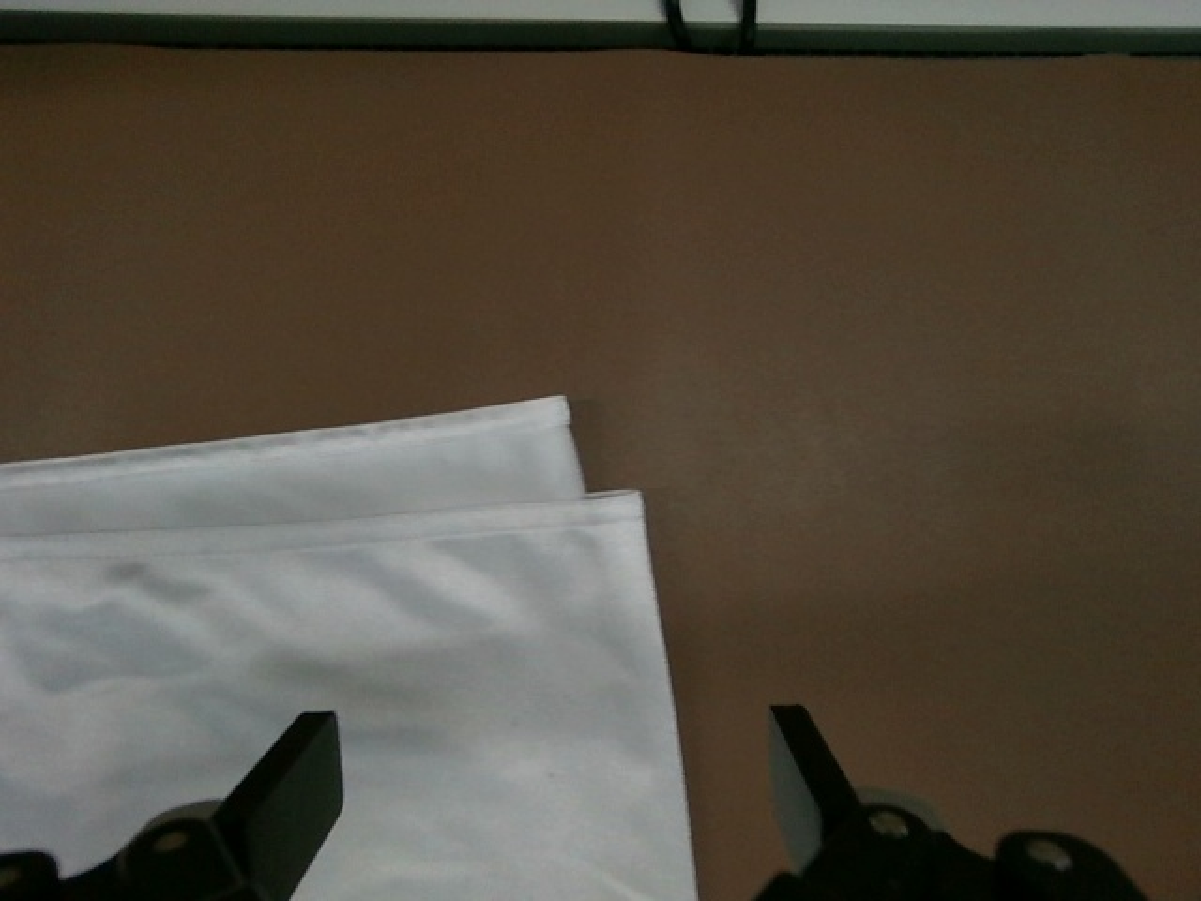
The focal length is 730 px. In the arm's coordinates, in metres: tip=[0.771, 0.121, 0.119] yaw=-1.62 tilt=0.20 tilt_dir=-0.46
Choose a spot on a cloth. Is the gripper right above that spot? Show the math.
Cloth: pixel (481, 642)
Spot straight below the gripper: (549, 629)
Offset right in the image: about -0.027 m
Offset up in the image: about -0.004 m
Image right, in the arm's axes = (cos(yaw), sin(yaw)) = (cos(-1.62), sin(-1.62)) = (-0.049, -0.999)
Image up, in the arm's axes = (-sin(yaw), cos(yaw)) = (0.999, -0.049)
Move = offset right * image right + offset up * image up = -0.027 * (-0.049, -0.999) + (-0.004) * (0.999, -0.049) = (-0.003, 0.027) m
Target = tip + move = (0.771, 0.121) + (-0.003, 0.027) = (0.768, 0.148) m
Length of the move = sqrt((-0.003)^2 + 0.027^2) = 0.027 m
Lined up (within 0.02 m)? 0.027 >= 0.02, so no
